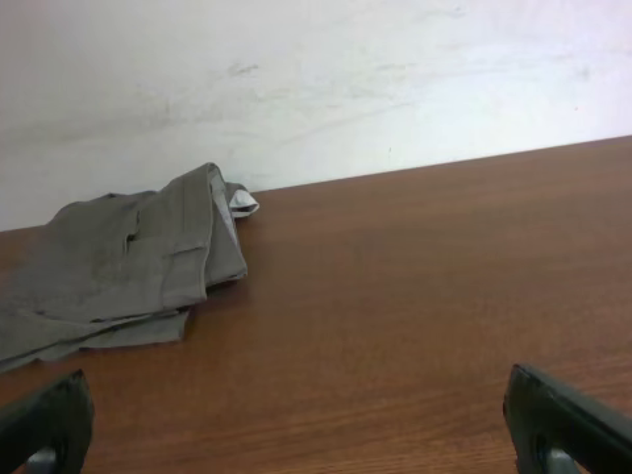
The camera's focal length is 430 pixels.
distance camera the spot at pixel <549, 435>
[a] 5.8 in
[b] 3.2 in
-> b
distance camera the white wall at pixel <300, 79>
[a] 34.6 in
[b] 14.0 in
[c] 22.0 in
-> c
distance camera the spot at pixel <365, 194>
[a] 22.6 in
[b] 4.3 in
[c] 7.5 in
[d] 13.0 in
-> a
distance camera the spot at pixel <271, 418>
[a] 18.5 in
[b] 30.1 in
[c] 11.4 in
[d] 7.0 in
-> c
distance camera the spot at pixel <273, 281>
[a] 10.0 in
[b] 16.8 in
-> b
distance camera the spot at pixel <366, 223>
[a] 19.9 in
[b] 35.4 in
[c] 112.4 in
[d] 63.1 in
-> a
